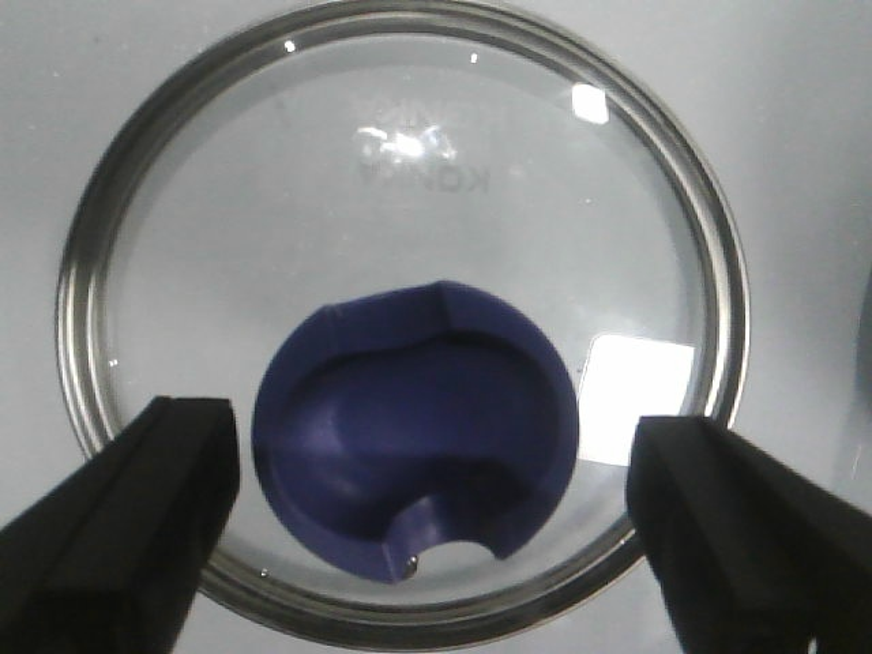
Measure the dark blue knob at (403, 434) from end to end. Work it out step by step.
Actual size ≈ 5.9 cm
Opposite edges: (255, 468), (575, 395)
Size in pixels = √((575 − 255)² + (468 − 395)²) = 328 px
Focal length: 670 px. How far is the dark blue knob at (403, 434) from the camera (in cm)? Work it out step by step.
Distance = focal length × actual size ÷ size in pixels = 670 × 5.9 ÷ 328 = 12.1 cm
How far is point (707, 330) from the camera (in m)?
0.184
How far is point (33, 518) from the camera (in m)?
0.077
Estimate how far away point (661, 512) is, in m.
0.093
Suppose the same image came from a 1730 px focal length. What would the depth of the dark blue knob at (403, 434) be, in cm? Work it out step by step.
Distance = focal length × actual size ÷ size in pixels = 1730 × 5.9 ÷ 328 = 31.1 cm
